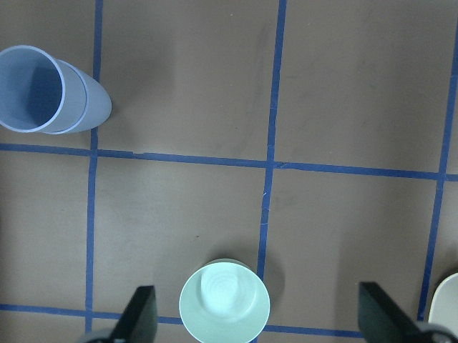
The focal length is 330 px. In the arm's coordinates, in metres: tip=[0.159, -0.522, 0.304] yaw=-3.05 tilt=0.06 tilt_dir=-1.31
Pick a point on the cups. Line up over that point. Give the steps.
Cups: at (51, 89)
Spot straight below the gripper: (243, 205)
Gap right in the picture ~ -0.226 m
Gap up in the picture ~ 0.151 m
Picture right, in the arm's axes = (cos(yaw), sin(yaw)) = (cos(-3.05), sin(-3.05)) = (-0.996, -0.091)
Picture up, in the arm's axes = (-sin(yaw), cos(yaw)) = (0.091, -0.996)
Move = gap right * picture right + gap up * picture up = -0.226 * (-0.996, -0.091) + 0.151 * (0.091, -0.996) = (0.239, -0.130) m
Target = tip + move = (0.159, -0.522) + (0.239, -0.130) = (0.398, -0.652) m
Distance to move = sqrt(0.239**2 + (-0.130)**2) = 0.272 m
Lined up already (within 0.02 m)? 0.272 >= 0.02, so no
